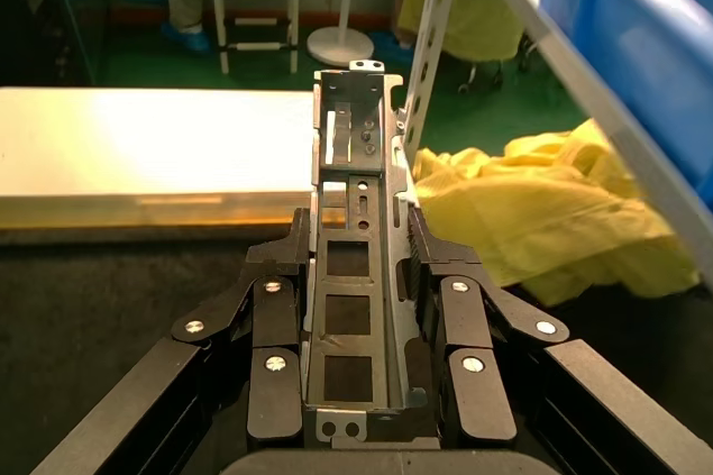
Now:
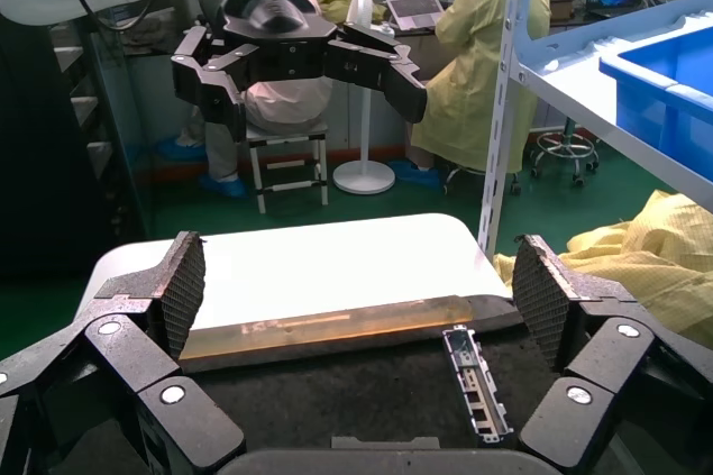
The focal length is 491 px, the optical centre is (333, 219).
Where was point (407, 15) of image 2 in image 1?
out of view
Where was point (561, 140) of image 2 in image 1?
hidden
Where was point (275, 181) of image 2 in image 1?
[241, 38]
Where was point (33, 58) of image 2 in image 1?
out of view
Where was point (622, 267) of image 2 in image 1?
[541, 182]
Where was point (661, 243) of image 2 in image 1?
[594, 160]
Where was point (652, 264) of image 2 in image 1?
[573, 183]
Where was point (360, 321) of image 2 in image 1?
[230, 207]
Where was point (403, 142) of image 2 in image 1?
[389, 12]
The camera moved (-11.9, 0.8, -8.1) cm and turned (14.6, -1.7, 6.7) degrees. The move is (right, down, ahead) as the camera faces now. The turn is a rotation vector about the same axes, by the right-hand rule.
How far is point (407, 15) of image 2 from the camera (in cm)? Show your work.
Match in image 1: out of view, so can't triangulate
Depth ≈ 247.5 cm
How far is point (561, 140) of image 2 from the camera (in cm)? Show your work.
Match in image 1: hidden, so can't triangulate
Depth ≈ 269.7 cm
